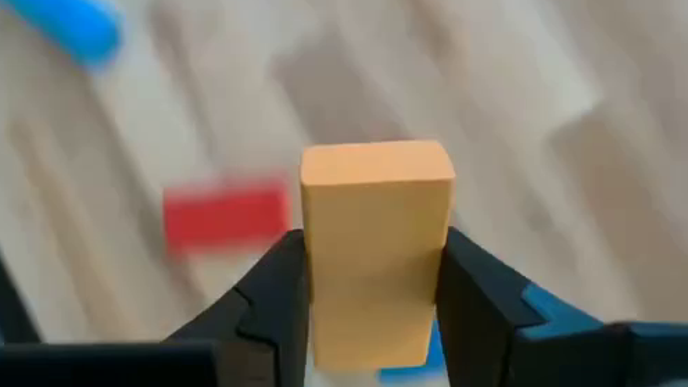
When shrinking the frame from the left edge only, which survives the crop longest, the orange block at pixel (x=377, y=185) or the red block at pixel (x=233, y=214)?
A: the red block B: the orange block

B: the orange block

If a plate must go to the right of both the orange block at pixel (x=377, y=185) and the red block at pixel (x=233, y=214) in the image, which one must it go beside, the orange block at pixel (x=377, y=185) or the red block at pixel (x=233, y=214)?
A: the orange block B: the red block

A: the orange block

